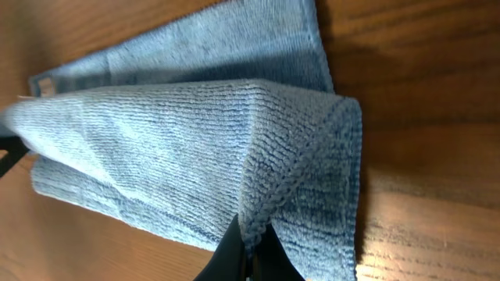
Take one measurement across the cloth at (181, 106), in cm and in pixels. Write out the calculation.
Actual size ≈ 12.7 cm
Endpoints: (176, 240), (185, 18)
Apparent size = √((185 − 176)² + (240 − 18)²) = 222 px
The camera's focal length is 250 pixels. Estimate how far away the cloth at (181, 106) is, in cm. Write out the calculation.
Distance = focal length × actual size / apparent size = 250 × 12.7 / 222 = 14.3 cm
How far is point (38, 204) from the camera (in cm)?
32.9
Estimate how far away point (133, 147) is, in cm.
14.6
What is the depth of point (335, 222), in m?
0.104
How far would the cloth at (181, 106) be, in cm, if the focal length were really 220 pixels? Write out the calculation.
Distance = focal length × actual size / apparent size = 220 × 12.7 / 222 = 12.6 cm
